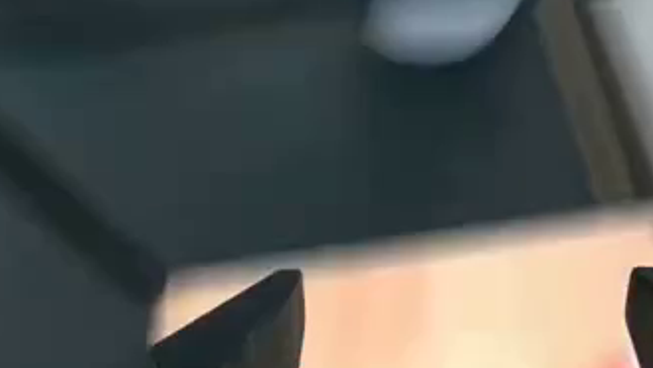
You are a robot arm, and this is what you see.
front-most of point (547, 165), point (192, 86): point (547, 165)
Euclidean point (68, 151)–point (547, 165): 24.5 cm
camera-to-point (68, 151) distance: 35.0 cm
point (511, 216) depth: 28.8 cm
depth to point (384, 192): 30.6 cm
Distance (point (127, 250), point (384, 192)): 12.5 cm
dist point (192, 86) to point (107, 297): 12.1 cm
